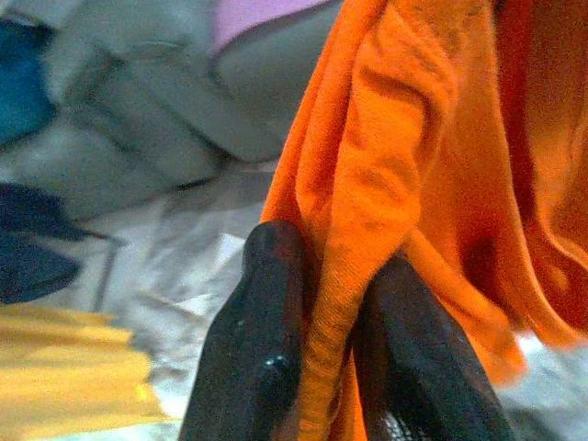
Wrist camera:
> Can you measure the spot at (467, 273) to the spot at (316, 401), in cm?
6.4 centimetres.
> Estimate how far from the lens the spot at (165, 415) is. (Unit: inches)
34.5 inches.
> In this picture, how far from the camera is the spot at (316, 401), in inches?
3.0 inches.
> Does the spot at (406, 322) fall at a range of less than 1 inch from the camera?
Nope.
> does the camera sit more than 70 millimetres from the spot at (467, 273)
Yep.
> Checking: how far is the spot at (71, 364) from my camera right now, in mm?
764 millimetres.
